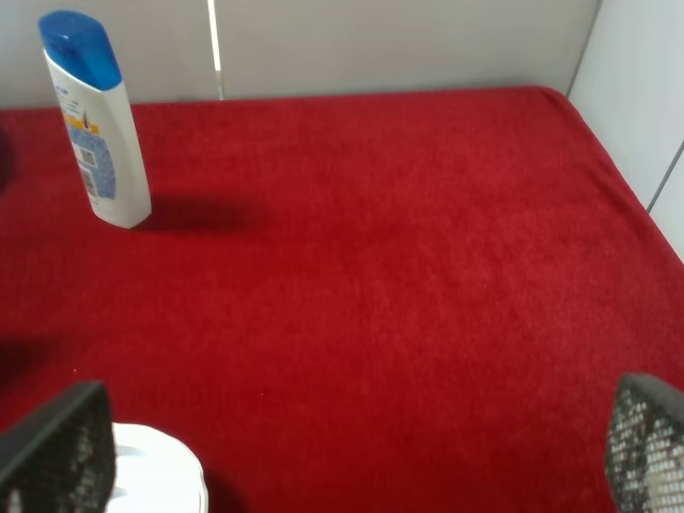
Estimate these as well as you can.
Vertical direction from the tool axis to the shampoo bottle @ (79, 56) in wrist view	up
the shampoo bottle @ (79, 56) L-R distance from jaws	left: 6.2 in
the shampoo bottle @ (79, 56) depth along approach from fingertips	13.2 in
